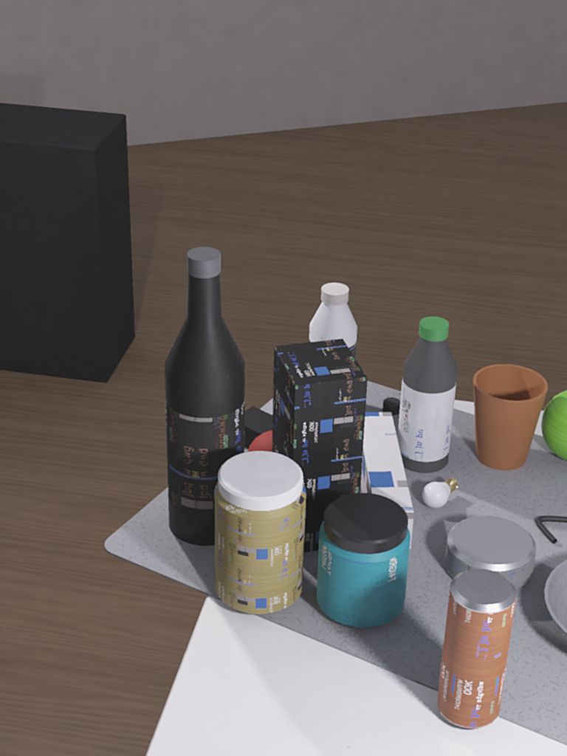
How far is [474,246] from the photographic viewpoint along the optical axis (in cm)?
342.0

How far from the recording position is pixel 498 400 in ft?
4.554

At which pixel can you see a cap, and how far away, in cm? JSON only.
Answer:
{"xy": [391, 405], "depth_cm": 152.9}

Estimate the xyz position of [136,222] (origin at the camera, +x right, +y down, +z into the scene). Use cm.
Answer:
(-38.6, -40.9, 350.4)

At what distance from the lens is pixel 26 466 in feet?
8.296

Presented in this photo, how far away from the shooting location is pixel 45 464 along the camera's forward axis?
2.539 metres

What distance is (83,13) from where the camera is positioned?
3.742 m

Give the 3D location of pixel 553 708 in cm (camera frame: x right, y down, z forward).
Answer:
(23.1, 28.2, 113.7)

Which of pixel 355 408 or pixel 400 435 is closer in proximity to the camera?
pixel 355 408

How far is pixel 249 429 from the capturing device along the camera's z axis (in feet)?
4.771

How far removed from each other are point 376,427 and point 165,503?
0.240m

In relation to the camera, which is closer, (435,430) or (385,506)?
(385,506)

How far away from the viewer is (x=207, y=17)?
12.680 ft

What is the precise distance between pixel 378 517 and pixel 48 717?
0.966 metres

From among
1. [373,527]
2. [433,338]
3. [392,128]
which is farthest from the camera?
[392,128]

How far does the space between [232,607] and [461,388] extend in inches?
64.90

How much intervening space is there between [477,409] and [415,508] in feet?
0.428

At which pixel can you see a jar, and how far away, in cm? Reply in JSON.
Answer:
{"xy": [259, 532], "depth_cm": 117.6}

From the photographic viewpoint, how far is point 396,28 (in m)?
4.078
